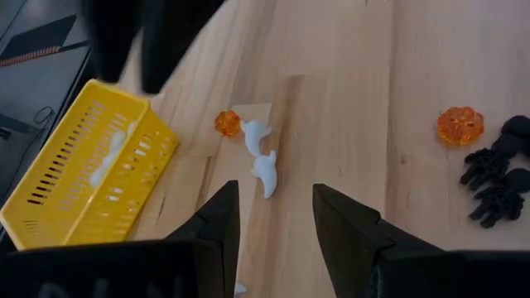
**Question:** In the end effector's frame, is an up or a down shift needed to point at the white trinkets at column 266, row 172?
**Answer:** Down.

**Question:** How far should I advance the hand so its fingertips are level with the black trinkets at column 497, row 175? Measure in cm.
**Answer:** 3.1 cm.

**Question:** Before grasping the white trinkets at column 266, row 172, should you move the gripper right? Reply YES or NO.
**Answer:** NO.

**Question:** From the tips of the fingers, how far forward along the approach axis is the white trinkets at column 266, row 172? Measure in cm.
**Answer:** 8.2 cm.

